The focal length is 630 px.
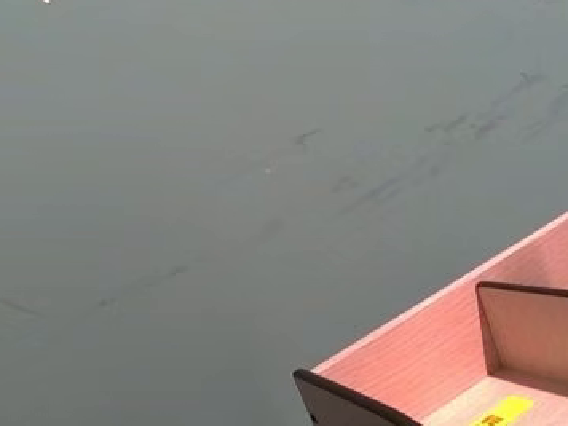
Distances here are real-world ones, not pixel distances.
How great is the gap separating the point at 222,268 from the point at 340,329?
98 millimetres

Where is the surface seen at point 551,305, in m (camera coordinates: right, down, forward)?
(0.127, 0.045, 0.316)

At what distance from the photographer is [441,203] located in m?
0.464

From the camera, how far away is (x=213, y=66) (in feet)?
1.272

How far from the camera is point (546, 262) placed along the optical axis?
369mm

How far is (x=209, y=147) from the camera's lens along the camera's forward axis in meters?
0.390

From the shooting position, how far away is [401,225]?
1.481 ft

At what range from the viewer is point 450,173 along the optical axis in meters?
0.466

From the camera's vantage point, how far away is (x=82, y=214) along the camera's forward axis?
35.9 cm

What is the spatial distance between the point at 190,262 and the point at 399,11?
0.712 ft

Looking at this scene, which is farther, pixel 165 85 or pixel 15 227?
pixel 165 85

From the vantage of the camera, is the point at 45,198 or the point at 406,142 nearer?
the point at 45,198

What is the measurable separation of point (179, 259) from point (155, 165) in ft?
0.195

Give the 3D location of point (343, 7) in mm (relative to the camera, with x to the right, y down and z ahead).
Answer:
(37, -131, 422)

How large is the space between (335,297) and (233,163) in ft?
0.383

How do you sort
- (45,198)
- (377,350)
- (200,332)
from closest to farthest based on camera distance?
(377,350)
(45,198)
(200,332)

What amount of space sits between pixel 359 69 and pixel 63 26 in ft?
0.626

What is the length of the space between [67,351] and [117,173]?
11.1cm

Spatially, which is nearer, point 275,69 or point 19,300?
point 19,300

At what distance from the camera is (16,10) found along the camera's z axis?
0.338 meters

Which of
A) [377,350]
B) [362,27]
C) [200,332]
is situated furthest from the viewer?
[362,27]

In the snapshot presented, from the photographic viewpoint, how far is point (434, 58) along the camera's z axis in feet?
1.490

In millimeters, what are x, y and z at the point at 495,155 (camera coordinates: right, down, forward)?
(151, -40, 481)
